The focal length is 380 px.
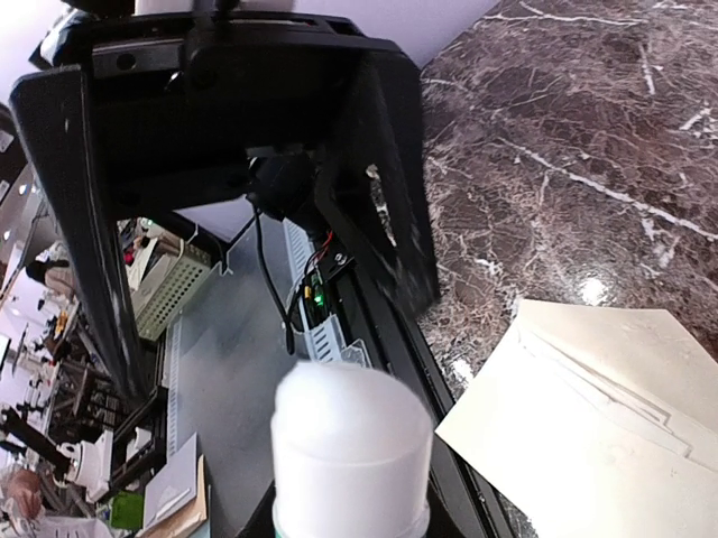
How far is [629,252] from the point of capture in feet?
0.76

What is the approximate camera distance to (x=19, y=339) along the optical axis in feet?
7.83

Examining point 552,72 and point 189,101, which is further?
point 552,72

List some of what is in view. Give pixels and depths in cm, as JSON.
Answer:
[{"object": "white cap", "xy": [350, 443], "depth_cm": 5.7}]

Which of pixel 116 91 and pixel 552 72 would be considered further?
pixel 552 72

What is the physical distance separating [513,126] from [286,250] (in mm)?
358

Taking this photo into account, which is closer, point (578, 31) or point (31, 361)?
point (578, 31)

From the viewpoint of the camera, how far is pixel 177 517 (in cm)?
41.8

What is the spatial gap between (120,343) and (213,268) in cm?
71.3

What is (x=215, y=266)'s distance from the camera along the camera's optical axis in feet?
2.45

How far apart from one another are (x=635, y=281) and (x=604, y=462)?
125 mm

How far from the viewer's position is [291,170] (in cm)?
43.0

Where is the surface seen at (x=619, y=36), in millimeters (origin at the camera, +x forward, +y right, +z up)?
(303, 306, 264)

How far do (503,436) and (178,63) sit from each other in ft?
0.92

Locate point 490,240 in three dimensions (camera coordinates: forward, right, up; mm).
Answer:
(327, 127, 26)

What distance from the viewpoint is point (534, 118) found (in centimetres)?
35.0

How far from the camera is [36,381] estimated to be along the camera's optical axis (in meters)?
2.29

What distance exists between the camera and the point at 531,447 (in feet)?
0.73
